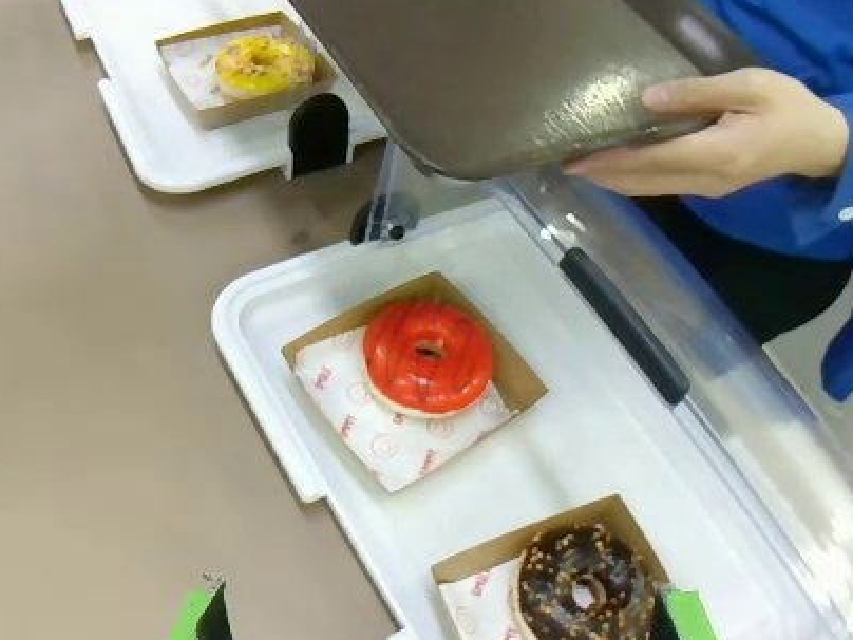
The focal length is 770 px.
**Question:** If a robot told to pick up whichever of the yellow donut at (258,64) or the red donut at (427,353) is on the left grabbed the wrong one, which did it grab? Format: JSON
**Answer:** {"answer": "the red donut"}

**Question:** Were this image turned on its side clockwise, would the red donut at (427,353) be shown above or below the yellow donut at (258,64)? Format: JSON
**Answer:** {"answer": "below"}

